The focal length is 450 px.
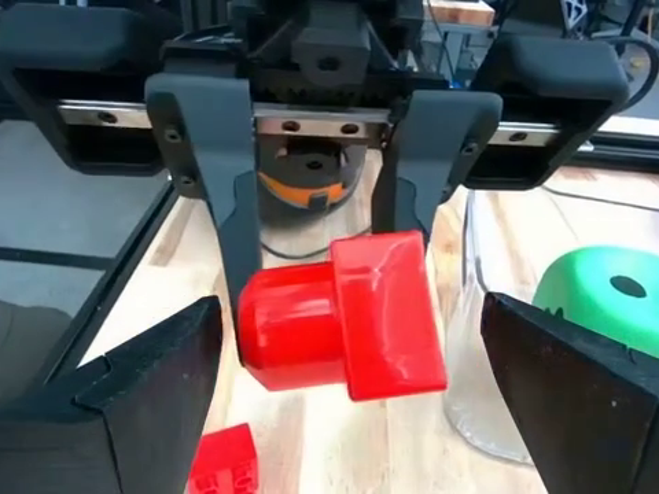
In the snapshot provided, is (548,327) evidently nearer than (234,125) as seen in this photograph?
Yes

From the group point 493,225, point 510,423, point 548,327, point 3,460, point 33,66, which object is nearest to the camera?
point 3,460

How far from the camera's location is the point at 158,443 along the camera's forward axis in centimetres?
7.3

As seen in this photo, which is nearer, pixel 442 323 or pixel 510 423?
pixel 510 423

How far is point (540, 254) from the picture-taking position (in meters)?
0.391

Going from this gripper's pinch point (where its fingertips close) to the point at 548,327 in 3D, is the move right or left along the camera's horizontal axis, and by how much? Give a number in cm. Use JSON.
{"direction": "right", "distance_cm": 3.3}

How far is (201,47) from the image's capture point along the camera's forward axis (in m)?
0.131

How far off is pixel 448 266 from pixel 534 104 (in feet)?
0.776

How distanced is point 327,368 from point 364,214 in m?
0.325

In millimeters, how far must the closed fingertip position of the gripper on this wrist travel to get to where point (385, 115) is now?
72

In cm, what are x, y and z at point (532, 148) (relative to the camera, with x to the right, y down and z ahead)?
(7.3, -3.6, 16.2)

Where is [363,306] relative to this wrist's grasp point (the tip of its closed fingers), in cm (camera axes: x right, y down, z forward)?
(-0.1, -0.5, -1.4)

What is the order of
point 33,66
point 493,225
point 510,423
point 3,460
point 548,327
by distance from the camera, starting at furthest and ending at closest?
point 493,225 > point 510,423 > point 33,66 > point 548,327 > point 3,460

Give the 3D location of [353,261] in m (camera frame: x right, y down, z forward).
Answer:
(0.005, 0.003, 0.099)

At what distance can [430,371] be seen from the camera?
95mm

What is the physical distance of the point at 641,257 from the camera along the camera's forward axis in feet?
0.847

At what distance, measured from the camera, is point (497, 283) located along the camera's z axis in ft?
1.167

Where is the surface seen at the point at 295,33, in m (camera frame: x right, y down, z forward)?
(-0.010, -0.063, 0.130)

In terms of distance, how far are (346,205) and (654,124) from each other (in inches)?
19.30

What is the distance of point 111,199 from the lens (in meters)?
1.842

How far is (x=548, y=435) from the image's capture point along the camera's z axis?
83mm

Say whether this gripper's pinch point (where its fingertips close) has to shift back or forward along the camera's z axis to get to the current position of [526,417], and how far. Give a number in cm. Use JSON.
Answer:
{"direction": "back", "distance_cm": 2.0}

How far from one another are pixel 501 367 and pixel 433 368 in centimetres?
1.6

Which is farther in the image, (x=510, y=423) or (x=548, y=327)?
(x=510, y=423)

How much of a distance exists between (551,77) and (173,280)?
28.1 centimetres

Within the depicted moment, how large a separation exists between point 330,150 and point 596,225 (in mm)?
374

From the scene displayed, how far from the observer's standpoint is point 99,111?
13.1cm
